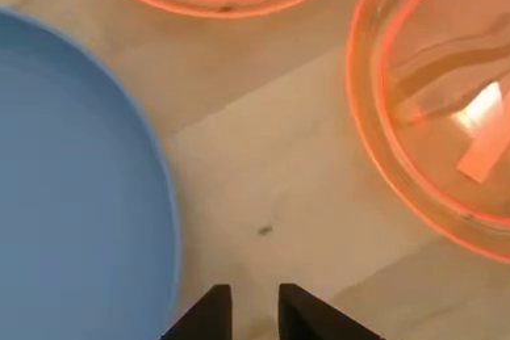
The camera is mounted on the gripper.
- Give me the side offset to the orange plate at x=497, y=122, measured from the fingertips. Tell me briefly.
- Approximately 11.4 cm right.
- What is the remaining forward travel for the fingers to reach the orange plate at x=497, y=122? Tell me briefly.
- About 9.3 cm along the axis.
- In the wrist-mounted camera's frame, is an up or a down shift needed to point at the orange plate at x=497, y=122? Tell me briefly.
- That's a move up.
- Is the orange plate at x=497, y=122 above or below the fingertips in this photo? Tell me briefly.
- The orange plate at x=497, y=122 appears above the fingertips in the photo.
